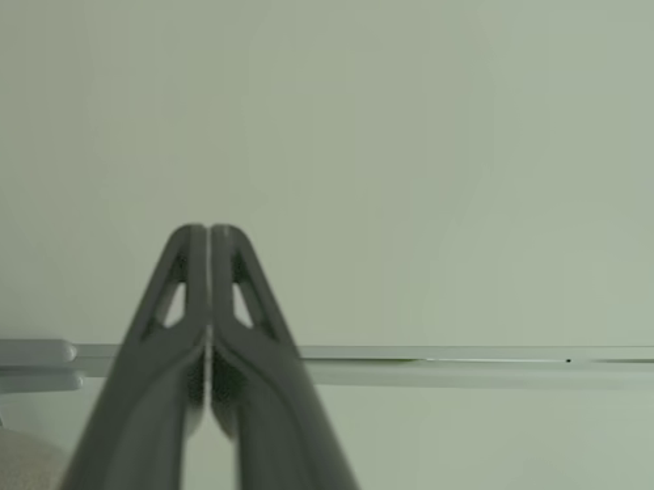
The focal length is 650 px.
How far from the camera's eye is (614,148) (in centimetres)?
72.1

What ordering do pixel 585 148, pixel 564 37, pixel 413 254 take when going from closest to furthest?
pixel 564 37 → pixel 585 148 → pixel 413 254

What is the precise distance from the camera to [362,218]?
0.773 m

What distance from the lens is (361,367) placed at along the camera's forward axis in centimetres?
94.5

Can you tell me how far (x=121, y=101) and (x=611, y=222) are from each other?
21.97 inches

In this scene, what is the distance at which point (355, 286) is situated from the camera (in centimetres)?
84.4

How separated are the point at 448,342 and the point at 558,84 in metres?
0.386

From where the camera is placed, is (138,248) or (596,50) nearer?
(596,50)

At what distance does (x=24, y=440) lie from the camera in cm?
65.4

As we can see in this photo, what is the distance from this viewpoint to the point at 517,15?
623mm

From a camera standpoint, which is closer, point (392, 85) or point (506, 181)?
point (392, 85)

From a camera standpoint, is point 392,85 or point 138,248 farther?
point 138,248

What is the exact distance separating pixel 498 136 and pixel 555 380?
1.331 feet

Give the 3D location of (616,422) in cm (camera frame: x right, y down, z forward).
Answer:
(40.6, 25.2, 102.4)

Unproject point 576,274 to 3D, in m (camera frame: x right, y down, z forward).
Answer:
(0.291, 0.033, 0.841)

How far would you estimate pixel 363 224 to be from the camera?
2.554 feet

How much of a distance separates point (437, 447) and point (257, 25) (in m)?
0.724

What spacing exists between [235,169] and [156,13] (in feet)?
0.642

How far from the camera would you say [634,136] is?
2.340 feet

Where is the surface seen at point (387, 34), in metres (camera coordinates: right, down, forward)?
(0.058, -0.203, 0.629)

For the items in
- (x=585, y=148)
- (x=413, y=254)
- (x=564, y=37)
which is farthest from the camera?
(x=413, y=254)

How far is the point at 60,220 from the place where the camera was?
740 mm

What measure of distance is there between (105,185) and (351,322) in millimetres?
377
